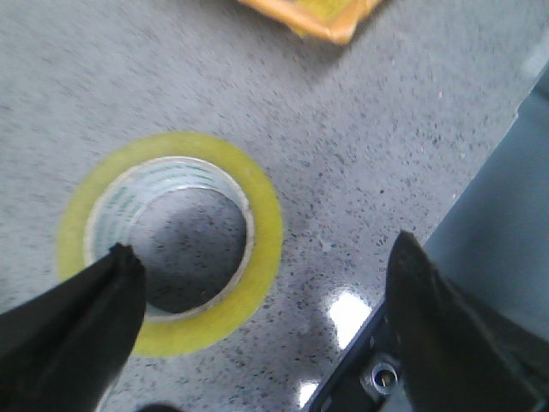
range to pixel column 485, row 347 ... 0.07 m.
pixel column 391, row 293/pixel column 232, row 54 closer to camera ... Pixel column 391, row 293.
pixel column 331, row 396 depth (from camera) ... 0.23 m.
